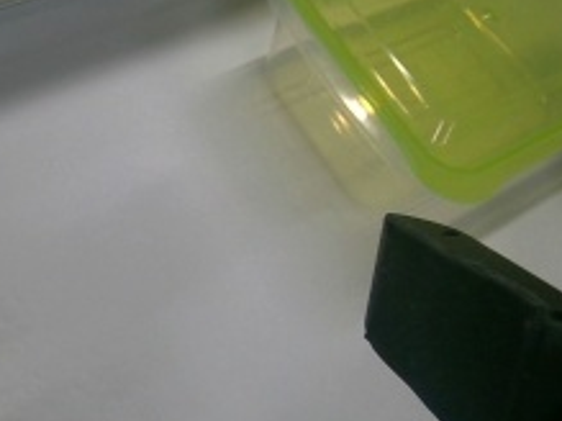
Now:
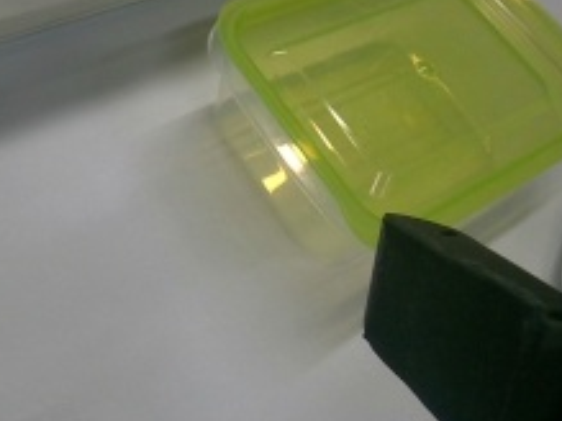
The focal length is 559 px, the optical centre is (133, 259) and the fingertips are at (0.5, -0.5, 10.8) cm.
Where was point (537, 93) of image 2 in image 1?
out of view
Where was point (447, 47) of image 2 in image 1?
out of view
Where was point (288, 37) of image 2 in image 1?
out of view
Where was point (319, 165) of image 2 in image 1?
[384, 112]
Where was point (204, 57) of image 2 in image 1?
[262, 5]
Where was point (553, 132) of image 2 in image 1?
out of view
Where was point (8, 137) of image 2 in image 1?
[50, 92]
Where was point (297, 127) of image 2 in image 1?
[362, 75]
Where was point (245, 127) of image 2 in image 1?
[302, 77]
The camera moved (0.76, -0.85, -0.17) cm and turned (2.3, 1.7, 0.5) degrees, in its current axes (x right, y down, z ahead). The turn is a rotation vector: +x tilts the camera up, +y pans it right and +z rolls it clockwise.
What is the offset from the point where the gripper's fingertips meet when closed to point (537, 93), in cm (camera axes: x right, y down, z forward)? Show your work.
Same point in image 1: out of view, so can't triangulate
Depth ~ 23.6 cm
Right of the camera ~ 17.3 cm
Down from the camera ~ -7.1 cm
From the fingertips = (right, down, depth) - fingertips = (17.3, -7.1, 23.6) - (0.5, -0.5, 10.8) = (16.8, -6.6, 12.8) cm
Would closing now pinch that exact spot? no
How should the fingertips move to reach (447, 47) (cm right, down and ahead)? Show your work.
Same point in image 1: out of view, so can't triangulate
Depth ~ 24.6 cm
Right of the camera ~ 14.0 cm
Down from the camera ~ -9.4 cm
From the fingertips = (right, down, depth) - fingertips = (14.0, -9.4, 24.6) - (0.5, -0.5, 10.8) = (13.5, -8.9, 13.8) cm
Would closing now pinch that exact spot? no
